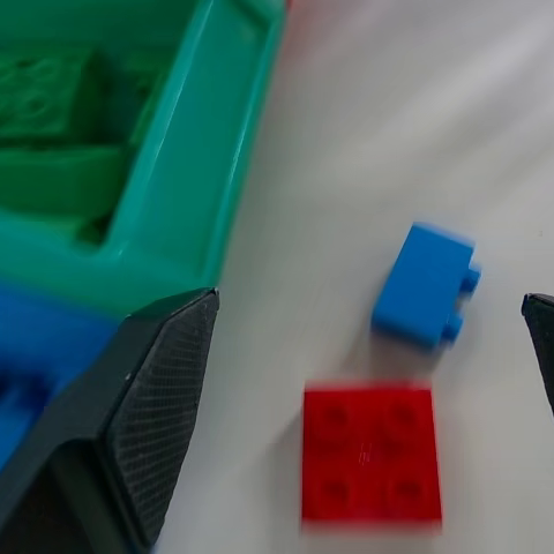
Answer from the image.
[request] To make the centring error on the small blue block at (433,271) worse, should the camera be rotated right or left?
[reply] left
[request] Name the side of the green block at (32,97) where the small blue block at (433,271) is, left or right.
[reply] right
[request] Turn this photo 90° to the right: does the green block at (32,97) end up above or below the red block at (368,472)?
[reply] above
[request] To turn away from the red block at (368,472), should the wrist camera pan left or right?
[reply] left
